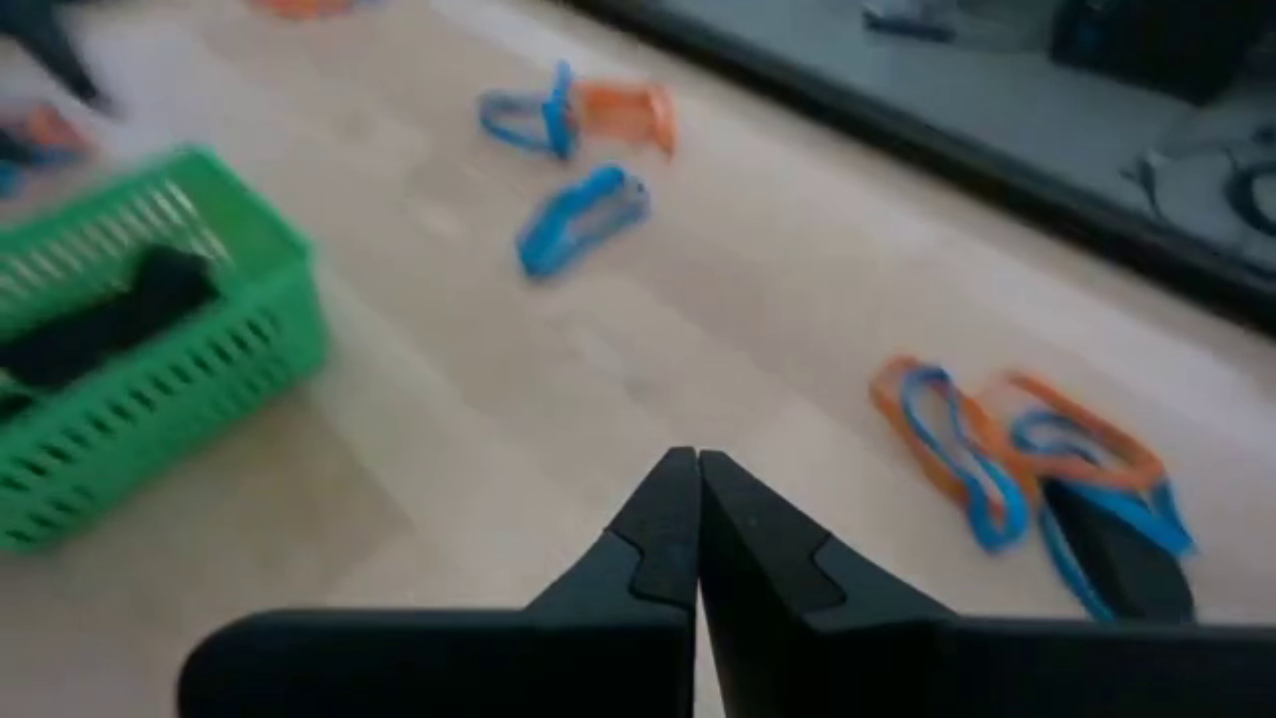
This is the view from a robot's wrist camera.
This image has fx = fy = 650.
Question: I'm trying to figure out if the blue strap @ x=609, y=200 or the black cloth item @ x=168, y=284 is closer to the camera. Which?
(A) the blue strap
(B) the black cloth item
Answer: B

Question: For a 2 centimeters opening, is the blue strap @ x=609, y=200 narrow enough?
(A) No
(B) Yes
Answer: A

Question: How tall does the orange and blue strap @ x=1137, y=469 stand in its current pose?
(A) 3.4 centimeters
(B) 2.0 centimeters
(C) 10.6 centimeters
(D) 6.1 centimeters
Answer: B

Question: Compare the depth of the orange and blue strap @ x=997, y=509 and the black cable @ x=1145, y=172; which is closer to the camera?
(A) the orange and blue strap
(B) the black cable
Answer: A

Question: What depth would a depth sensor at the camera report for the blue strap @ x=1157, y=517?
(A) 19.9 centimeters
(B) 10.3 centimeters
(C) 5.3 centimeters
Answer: A

